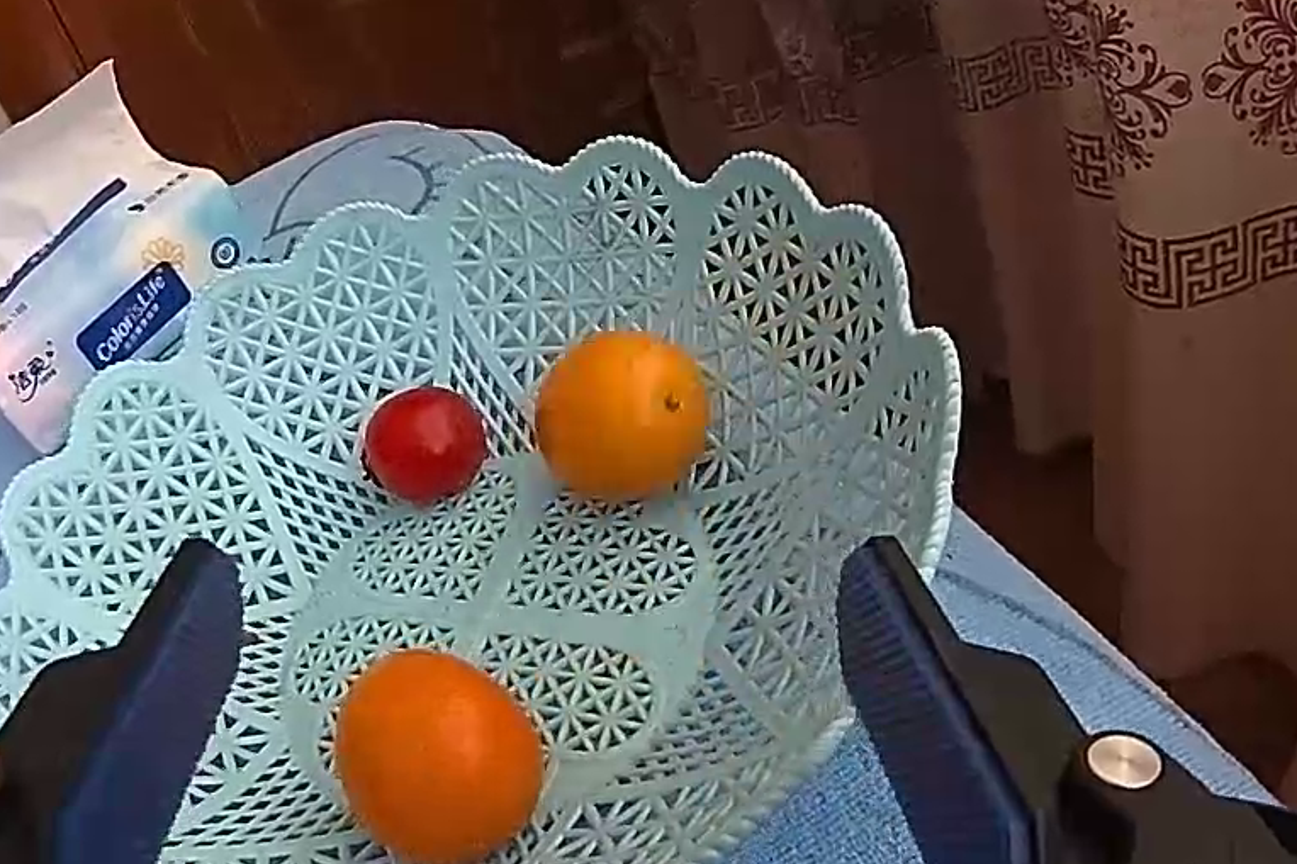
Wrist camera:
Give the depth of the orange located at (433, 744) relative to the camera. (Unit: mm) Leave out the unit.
158

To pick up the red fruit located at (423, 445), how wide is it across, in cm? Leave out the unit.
3.0

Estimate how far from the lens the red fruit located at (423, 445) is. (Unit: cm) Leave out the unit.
24.9

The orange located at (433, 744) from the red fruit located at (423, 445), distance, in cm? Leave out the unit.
9.9

